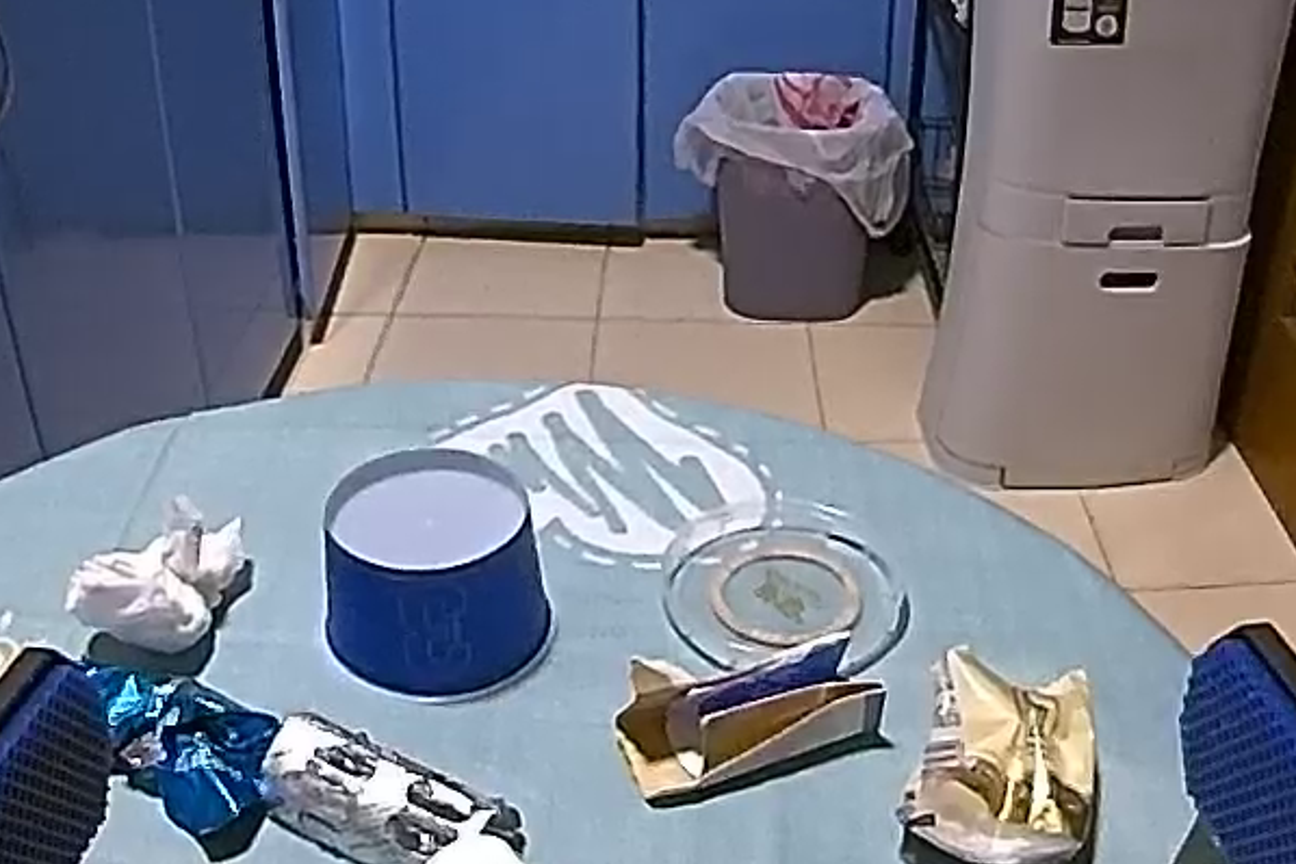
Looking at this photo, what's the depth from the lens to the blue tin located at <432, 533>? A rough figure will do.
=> About 43cm
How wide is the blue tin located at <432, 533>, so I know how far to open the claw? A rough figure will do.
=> About 7cm
